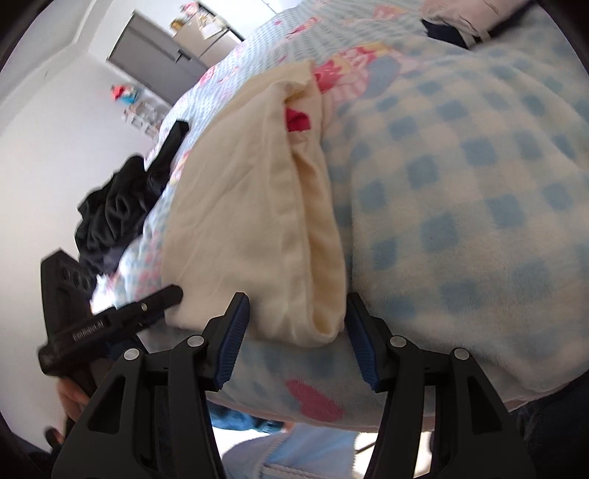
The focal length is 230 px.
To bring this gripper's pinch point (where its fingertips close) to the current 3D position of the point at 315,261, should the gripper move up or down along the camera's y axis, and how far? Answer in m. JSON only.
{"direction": "up", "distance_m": 0.027}

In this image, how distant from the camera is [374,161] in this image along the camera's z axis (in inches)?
4.41

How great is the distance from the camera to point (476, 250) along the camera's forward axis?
6.4 cm

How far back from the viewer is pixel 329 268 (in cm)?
9.9

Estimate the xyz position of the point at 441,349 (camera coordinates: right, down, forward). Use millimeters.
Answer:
(57, 42, 66)

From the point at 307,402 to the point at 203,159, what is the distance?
7.62 inches

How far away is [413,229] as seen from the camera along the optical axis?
0.09 meters

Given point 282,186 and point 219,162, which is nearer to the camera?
point 282,186

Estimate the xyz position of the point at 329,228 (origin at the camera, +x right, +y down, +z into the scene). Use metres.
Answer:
(0.017, -0.005, 0.106)

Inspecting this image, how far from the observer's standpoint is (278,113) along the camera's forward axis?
0.13 meters

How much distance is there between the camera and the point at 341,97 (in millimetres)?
166

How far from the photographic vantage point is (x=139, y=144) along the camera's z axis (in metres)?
2.09

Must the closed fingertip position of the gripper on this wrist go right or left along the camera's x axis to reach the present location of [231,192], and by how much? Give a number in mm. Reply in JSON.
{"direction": "left", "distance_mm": 42}

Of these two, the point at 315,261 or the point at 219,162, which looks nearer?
the point at 315,261

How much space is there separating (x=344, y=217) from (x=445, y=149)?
64 millimetres

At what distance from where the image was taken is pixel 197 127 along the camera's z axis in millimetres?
564

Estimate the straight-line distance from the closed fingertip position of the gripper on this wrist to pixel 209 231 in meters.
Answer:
0.08

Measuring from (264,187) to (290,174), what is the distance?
0.02 metres

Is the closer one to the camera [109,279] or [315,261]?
[315,261]

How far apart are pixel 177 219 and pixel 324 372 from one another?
17.2cm

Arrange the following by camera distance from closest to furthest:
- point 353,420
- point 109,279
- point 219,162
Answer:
1. point 353,420
2. point 219,162
3. point 109,279

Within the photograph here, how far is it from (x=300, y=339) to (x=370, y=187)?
0.08 metres

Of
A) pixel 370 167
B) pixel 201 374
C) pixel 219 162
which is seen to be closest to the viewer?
pixel 201 374

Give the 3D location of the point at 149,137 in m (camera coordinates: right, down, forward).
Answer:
(-1.804, -1.281, 2.189)

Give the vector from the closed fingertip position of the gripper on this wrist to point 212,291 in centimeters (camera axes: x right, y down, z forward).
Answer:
(-5.4, -0.3, 1.0)

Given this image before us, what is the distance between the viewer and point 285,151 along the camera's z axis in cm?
11.7

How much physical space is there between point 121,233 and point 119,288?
0.14 metres
